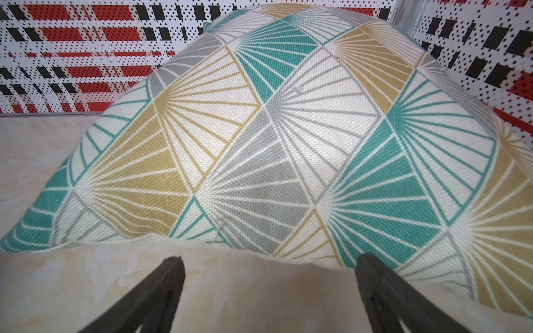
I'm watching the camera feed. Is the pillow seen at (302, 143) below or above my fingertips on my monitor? Above.
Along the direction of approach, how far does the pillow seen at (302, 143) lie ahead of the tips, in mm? Around 56 mm.
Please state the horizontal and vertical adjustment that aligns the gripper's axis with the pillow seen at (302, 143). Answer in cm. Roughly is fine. Right: 2 cm, up: 4 cm.
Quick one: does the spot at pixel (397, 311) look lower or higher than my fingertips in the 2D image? Lower.
